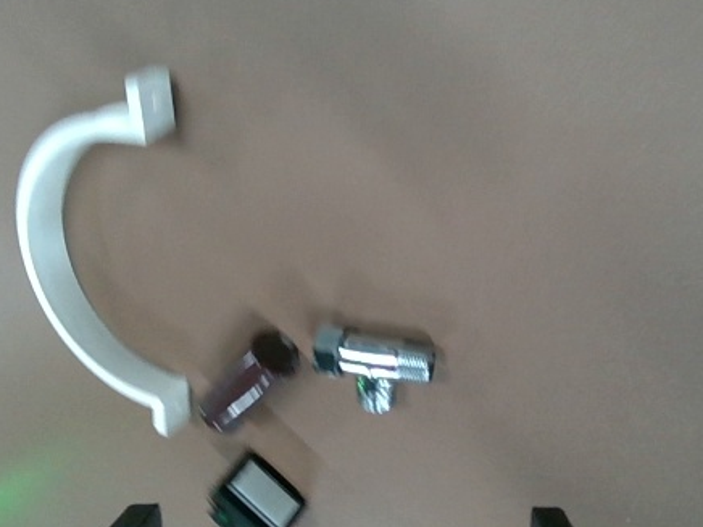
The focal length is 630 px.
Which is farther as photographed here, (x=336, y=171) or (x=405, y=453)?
(x=405, y=453)

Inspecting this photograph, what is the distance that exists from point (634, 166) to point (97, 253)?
0.285 meters

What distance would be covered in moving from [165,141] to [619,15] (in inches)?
8.38

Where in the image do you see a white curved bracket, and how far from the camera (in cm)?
(66, 282), 37.3 cm

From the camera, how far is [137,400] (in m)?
0.397

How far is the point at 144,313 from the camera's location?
36.7 centimetres

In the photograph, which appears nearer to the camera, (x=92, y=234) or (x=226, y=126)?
(x=226, y=126)

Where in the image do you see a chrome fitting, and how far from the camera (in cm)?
(376, 360), 29.5 cm

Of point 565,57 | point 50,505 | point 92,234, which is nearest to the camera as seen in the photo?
point 565,57

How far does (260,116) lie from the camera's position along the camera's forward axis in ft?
0.965

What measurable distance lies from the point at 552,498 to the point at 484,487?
3.5 centimetres

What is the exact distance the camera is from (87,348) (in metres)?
0.368

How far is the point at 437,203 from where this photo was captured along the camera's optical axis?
27.6cm

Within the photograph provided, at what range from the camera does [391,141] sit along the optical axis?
274 mm

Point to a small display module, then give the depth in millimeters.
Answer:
(260, 500), 358 millimeters

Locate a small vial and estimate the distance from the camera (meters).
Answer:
(245, 384), 0.320 meters

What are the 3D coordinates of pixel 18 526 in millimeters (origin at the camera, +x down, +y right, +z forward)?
(213, -270, 505)

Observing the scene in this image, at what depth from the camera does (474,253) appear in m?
0.277

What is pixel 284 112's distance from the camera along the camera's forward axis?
0.947ft

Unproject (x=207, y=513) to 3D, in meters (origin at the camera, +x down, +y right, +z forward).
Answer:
(0.167, -0.096, 0.413)

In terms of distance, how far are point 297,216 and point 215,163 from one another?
49mm
